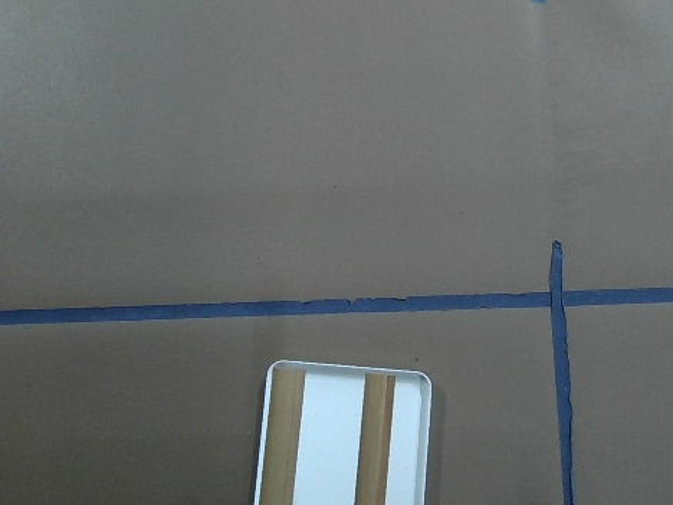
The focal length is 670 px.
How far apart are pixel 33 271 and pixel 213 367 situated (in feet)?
0.47

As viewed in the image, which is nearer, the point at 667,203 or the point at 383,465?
the point at 383,465

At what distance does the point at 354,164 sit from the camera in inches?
18.11

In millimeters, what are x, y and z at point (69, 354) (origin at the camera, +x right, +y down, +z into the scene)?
(-180, 69, 457)

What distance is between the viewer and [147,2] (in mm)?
498

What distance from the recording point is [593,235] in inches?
17.09

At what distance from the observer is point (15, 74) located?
1.637 feet

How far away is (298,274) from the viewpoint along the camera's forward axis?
1.478 ft

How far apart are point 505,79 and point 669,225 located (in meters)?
0.15

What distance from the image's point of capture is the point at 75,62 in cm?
49.6

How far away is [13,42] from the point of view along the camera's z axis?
1.653 feet

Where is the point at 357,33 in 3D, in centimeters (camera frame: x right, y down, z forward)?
(1.5, -15.2, 47.7)

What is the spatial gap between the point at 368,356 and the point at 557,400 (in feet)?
0.41

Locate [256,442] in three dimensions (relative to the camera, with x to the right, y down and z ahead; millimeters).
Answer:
(-52, 124, 433)

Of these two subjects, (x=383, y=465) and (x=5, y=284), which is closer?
(x=383, y=465)

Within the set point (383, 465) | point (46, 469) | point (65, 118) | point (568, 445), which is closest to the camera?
point (383, 465)

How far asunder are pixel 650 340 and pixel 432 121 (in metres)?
0.20

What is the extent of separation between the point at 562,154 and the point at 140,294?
300 mm

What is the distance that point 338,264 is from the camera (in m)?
0.45

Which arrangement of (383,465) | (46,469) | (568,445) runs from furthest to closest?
1. (46,469)
2. (568,445)
3. (383,465)

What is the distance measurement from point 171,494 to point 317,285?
0.17m

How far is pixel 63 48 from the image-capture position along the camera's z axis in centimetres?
49.8
